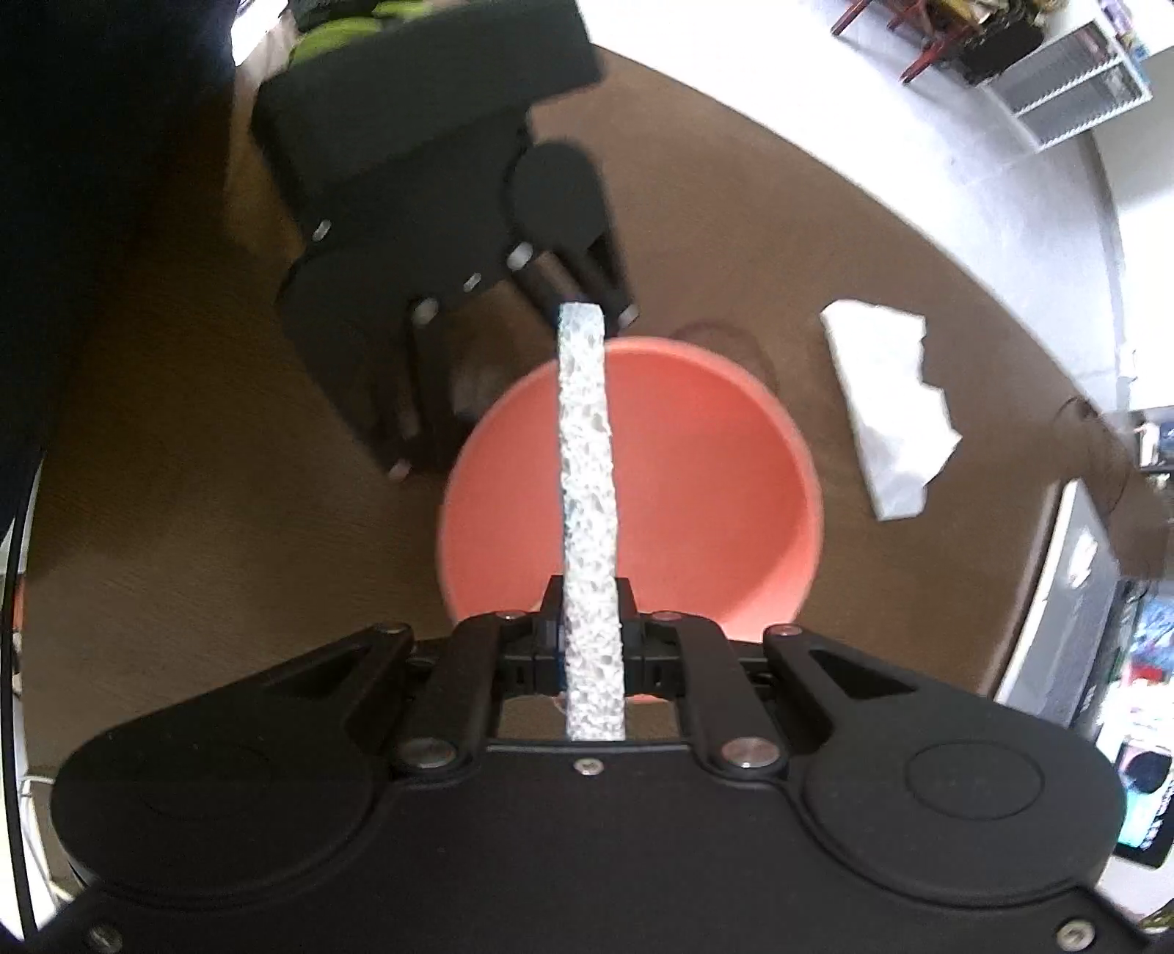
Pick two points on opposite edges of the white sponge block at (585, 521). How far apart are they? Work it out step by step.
True size ≈ 1.1 cm
Edges: (563, 522), (617, 521)
Size in the image = √((617 - 563)² + (522 - 521)²) = 54 px
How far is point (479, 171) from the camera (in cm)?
13.6
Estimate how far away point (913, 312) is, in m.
0.382
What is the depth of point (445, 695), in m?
0.072
